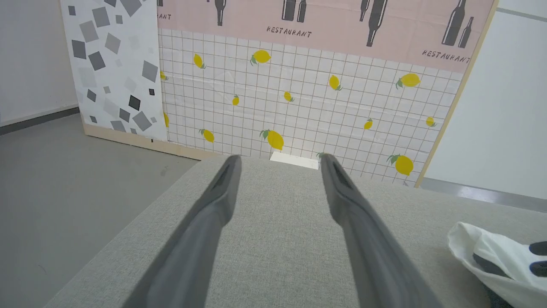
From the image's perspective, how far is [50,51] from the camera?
1264mm

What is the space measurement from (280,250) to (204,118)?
0.887 meters

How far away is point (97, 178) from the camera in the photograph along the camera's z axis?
37.83 inches

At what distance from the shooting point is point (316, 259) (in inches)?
10.26

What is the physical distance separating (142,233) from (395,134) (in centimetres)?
94.6

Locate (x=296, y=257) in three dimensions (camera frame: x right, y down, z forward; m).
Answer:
(0.031, 0.140, 0.260)

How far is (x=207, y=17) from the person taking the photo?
0.852 metres

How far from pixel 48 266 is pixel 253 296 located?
2.512ft

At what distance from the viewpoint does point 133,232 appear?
0.915 feet

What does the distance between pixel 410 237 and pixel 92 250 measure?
866 millimetres

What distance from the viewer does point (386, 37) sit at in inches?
30.19

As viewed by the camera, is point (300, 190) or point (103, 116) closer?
point (300, 190)

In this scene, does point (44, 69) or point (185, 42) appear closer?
point (185, 42)

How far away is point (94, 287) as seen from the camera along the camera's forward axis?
0.206m

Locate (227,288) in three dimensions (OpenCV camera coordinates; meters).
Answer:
(-0.048, 0.153, 0.220)

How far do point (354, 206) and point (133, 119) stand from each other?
131.1 centimetres

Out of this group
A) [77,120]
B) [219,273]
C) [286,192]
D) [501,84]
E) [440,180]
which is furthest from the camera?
[77,120]

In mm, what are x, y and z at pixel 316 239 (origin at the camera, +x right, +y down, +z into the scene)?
(62, 130, 288)

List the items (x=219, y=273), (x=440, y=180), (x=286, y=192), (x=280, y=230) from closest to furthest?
1. (x=219, y=273)
2. (x=280, y=230)
3. (x=286, y=192)
4. (x=440, y=180)

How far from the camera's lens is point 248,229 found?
297 millimetres

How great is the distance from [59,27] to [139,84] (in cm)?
85.7

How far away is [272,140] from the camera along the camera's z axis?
3.330ft

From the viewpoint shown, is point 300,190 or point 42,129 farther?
point 42,129
